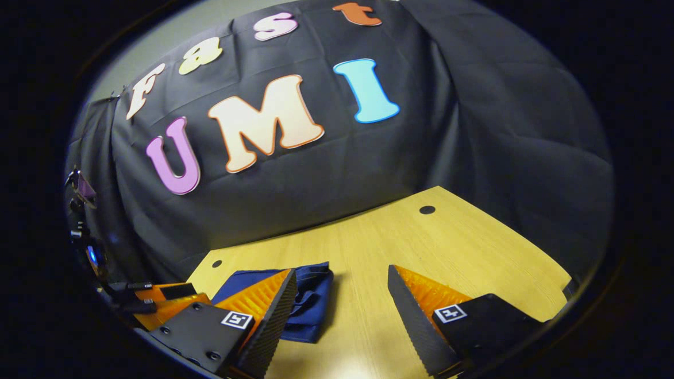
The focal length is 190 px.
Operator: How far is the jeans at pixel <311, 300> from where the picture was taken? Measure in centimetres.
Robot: 30.5
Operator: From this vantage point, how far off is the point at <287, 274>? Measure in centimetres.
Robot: 13.7
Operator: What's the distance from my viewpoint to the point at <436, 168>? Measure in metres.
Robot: 0.702
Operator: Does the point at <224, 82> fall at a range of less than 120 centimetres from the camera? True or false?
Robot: True
